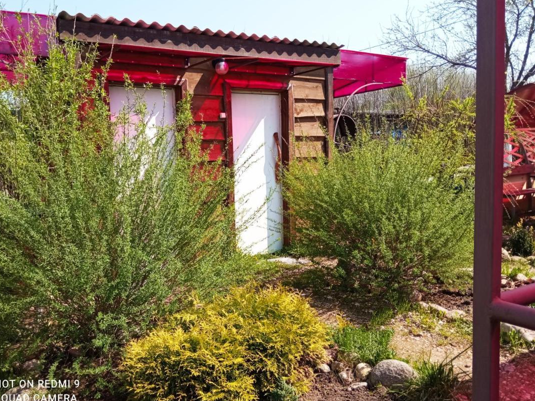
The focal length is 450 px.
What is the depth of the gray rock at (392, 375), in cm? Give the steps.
Edge pixels: (368, 375), (416, 375)
Physical span ≈ 28.0 cm
Span in the image = 416 − 368 = 48 px
Depth = focal length × physical span ÷ span in the image = 450 × 28.0 ÷ 48 = 262.5 cm
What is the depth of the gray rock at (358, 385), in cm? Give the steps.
Edge pixels: (347, 387), (367, 384)
Physical span ≈ 12.1 cm
Span in the image = √((367 − 347)² + (387 − 384)²) = 20 px
Depth = focal length × physical span ÷ span in the image = 450 × 12.1 ÷ 20 = 272.2 cm
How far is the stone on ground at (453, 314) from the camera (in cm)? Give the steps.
Edge pixels: (444, 315), (465, 315)
Physical span ≈ 17.0 cm
Span in the image = 465 − 444 = 21 px
Depth = focal length × physical span ÷ span in the image = 450 × 17.0 ÷ 21 = 364.3 cm
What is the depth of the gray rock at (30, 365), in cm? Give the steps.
Edge pixels: (22, 367), (41, 364)
Physical span ≈ 12.0 cm
Span in the image = √((41 − 22)² + (367 − 364)²) = 19 px
Depth = focal length × physical span ÷ span in the image = 450 × 12.0 ÷ 19 = 284.2 cm
